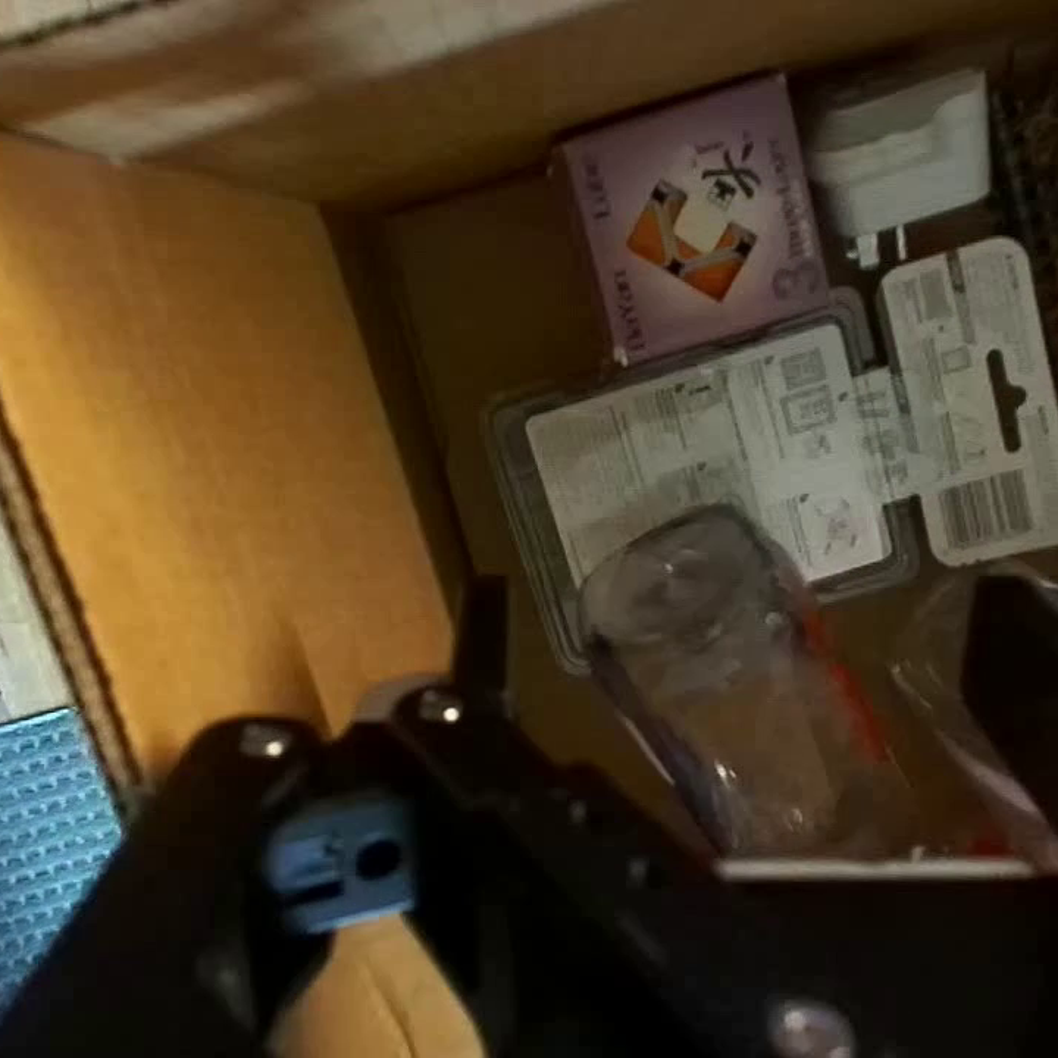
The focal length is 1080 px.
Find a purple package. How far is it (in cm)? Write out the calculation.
Location: (684, 178)
Endpoints: (668, 107), (731, 335)
Apparent size = sqrt((731 - 668)**2 + (335 - 107)**2) = 237 px
Actual size ~ 5.9 cm
Depth = focal length * actual size / apparent size = 1080 * 5.9 / 237 = 26.9 cm
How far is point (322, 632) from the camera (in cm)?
18.8
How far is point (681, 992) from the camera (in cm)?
7.3
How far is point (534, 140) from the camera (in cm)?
26.8
